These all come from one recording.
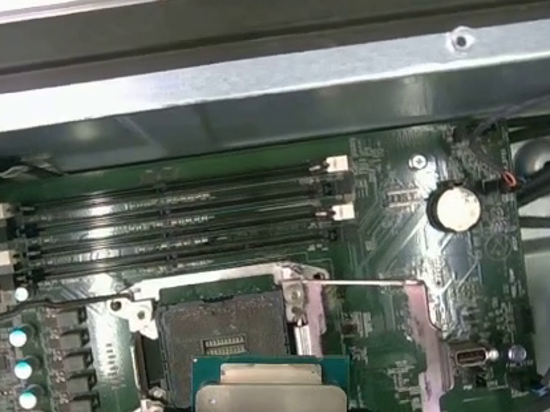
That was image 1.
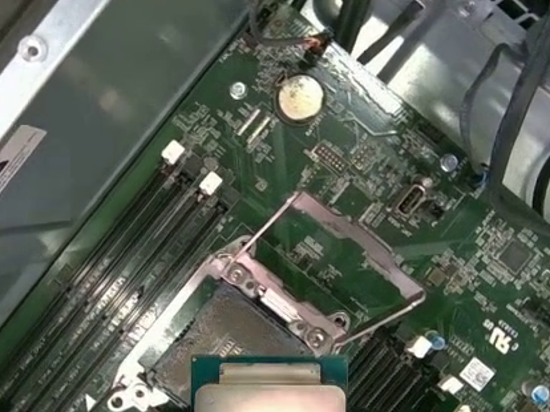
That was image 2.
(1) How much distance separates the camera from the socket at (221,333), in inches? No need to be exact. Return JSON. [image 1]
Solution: {"value_in": 10}
